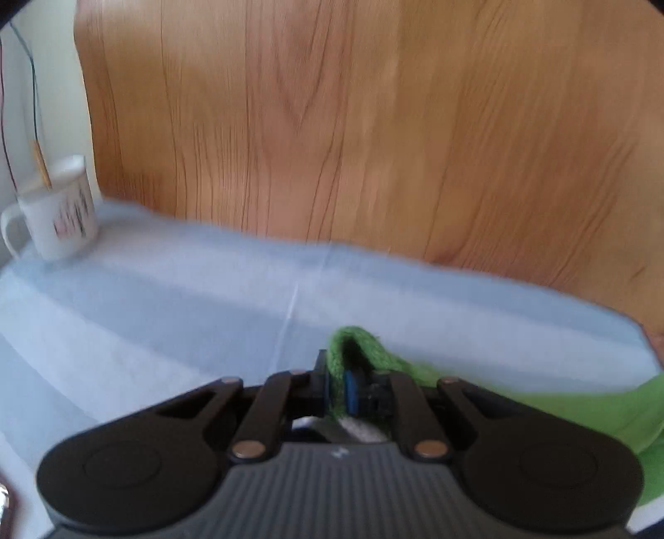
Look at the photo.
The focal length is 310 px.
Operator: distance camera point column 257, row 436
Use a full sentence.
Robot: The depth of point column 257, row 436 is 0.062 m.
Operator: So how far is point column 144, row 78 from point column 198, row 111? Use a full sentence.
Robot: The Euclidean distance from point column 144, row 78 to point column 198, row 111 measures 0.080 m.
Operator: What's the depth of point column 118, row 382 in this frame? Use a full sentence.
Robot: The depth of point column 118, row 382 is 0.141 m.
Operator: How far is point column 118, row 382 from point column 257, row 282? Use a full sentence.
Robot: A straight line from point column 118, row 382 to point column 257, row 282 would be 0.125 m long.
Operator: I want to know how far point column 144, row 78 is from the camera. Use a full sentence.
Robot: The camera sees point column 144, row 78 at a depth of 0.208 m.
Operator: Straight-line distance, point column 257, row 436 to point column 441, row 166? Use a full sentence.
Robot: The Euclidean distance from point column 257, row 436 to point column 441, row 166 measures 0.238 m.
